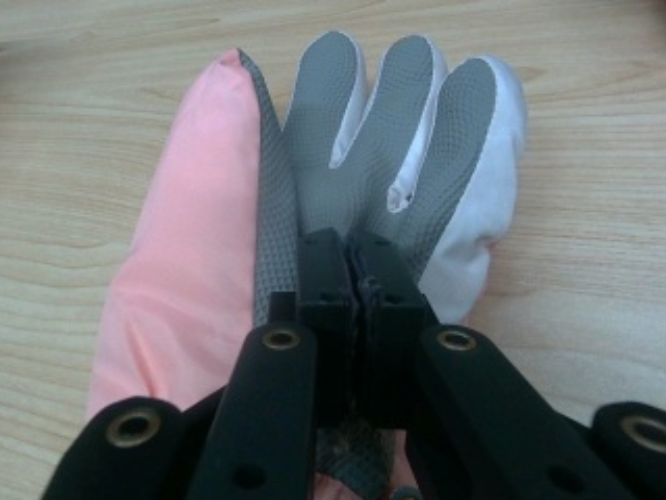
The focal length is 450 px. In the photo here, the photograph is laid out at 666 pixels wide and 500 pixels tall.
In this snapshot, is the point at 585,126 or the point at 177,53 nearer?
the point at 585,126

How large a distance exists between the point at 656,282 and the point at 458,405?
9.9 cm

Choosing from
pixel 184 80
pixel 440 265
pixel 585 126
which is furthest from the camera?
pixel 184 80

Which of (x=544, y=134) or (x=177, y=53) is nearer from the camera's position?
(x=544, y=134)

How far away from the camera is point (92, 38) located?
0.279 metres

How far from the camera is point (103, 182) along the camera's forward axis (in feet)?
0.652

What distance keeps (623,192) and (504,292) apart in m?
0.049

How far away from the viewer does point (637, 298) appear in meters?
0.125

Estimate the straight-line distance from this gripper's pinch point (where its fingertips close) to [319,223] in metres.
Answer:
0.014

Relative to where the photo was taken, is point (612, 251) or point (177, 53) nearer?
point (612, 251)

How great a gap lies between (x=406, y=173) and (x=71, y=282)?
13.7cm

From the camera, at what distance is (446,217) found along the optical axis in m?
0.100

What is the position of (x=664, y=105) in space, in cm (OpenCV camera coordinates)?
(10.9, -4.8, 15.7)

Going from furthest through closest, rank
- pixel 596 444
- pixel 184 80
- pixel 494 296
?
pixel 184 80 → pixel 494 296 → pixel 596 444

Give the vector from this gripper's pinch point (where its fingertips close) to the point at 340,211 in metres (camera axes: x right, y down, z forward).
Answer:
(0.002, -0.016, -0.002)

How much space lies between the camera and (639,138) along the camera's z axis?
0.499 ft

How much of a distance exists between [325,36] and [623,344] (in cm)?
13.3

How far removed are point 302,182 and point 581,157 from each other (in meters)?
0.094

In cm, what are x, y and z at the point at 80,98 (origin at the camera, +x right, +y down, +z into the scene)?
(-14.2, -8.5, 24.2)

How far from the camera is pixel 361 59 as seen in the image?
0.154 metres

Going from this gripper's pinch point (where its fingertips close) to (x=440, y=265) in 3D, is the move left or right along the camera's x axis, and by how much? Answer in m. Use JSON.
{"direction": "right", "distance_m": 0.023}

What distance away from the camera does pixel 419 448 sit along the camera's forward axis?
7.3cm

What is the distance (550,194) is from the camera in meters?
0.148

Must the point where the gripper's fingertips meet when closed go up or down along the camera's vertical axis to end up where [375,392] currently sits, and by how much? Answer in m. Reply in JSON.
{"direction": "down", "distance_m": 0.018}

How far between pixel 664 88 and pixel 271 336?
16.5cm

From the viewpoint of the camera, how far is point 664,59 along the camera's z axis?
16.8 centimetres

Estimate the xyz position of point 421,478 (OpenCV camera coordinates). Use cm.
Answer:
(1.4, 3.5, 7.1)
